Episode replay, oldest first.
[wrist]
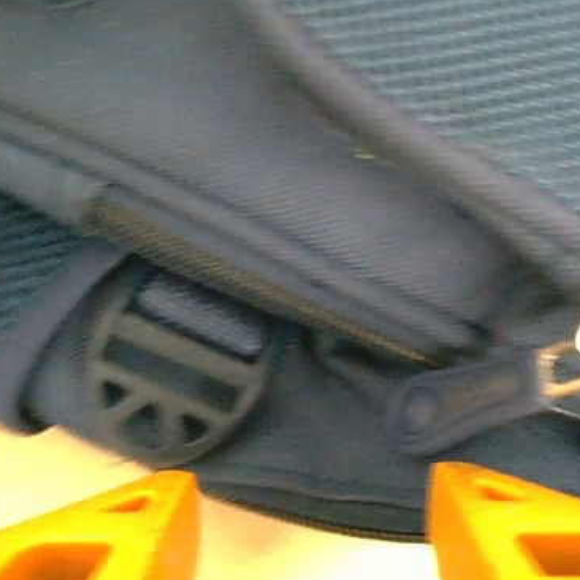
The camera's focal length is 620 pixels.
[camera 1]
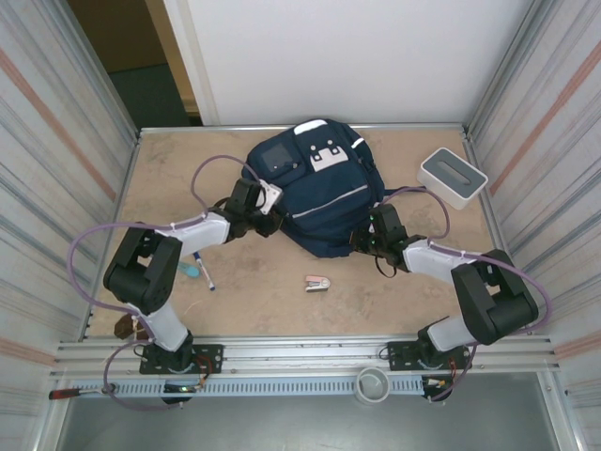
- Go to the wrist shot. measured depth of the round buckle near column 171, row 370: 11 cm
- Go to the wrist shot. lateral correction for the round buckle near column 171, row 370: left
